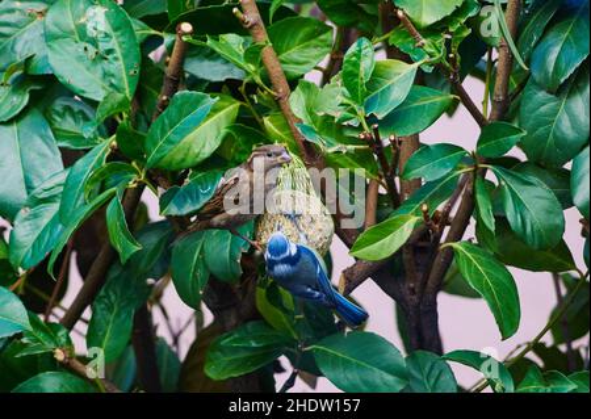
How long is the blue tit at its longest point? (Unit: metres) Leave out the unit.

0.11

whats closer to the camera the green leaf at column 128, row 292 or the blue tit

blue tit

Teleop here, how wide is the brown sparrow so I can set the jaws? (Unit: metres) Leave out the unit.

0.05

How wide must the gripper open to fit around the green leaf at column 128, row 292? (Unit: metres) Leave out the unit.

0.05

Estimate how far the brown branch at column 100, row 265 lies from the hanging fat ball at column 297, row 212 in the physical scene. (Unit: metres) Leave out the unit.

0.40

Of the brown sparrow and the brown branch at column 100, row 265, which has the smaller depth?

brown sparrow

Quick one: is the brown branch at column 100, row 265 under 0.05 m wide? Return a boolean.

true

